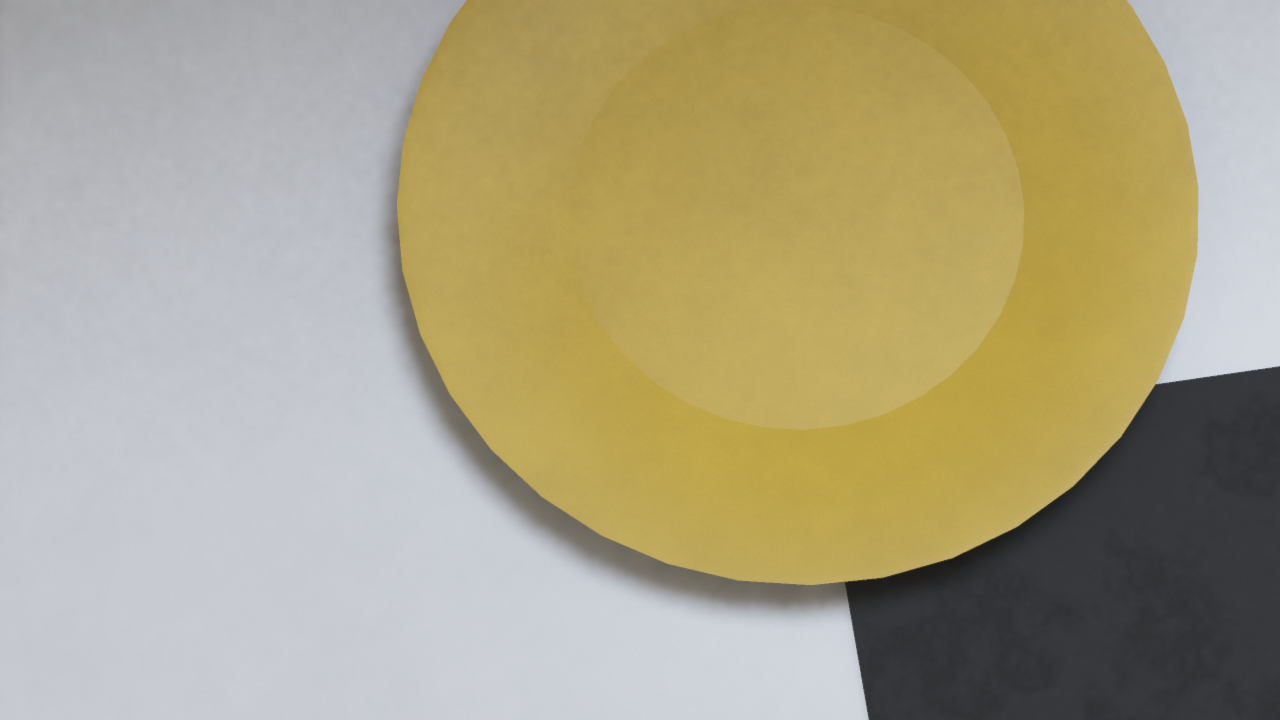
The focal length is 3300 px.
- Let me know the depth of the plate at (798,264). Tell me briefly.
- Around 104 cm.
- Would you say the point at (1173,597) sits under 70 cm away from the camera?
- Nope.
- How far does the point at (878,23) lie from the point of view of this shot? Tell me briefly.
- Looks like 107 cm.
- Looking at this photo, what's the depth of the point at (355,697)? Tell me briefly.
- It's roughly 100 cm from the lens.
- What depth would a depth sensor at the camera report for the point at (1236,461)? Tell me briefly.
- The depth is 102 cm.
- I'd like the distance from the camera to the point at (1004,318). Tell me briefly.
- Roughly 103 cm.
